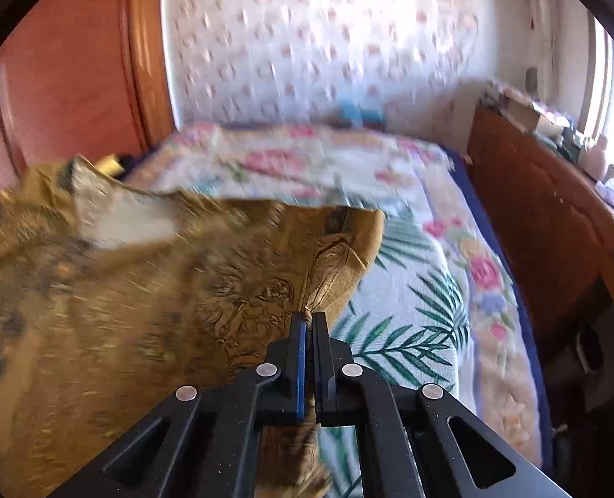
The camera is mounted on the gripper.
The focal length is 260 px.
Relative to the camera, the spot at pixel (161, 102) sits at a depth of 154 cm.
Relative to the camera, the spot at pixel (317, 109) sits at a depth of 168 cm.
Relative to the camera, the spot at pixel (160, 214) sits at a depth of 23 cm.
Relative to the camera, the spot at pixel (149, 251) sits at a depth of 20 cm.
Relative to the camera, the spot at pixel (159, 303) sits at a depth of 16 cm.
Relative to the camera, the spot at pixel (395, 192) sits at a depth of 78 cm.
